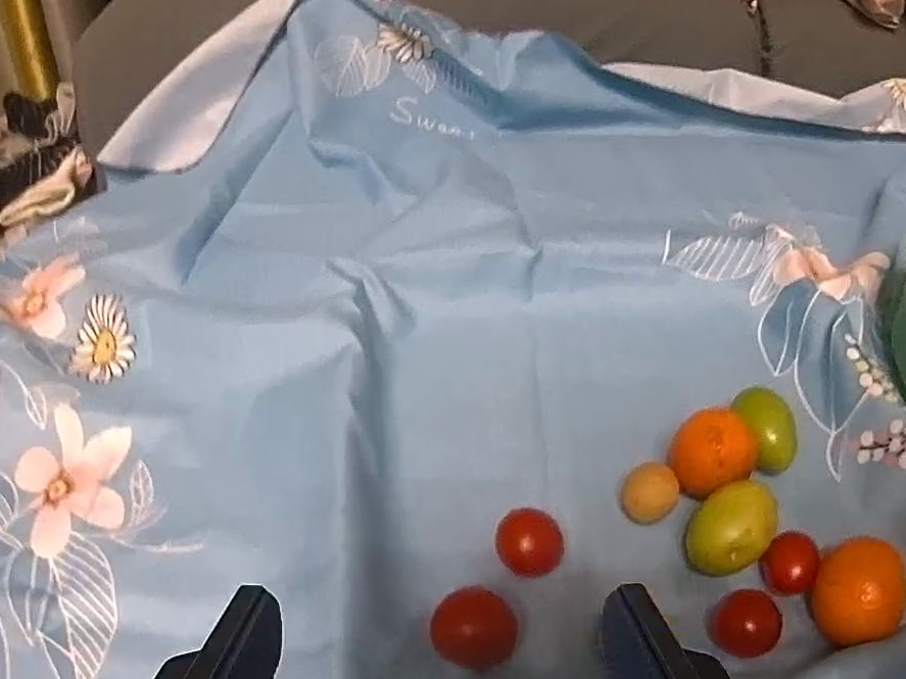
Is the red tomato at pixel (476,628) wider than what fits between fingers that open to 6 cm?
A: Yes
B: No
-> B
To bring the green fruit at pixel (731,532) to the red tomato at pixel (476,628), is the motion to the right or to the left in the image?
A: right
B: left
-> B
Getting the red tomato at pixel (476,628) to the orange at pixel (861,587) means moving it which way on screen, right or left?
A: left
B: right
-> B
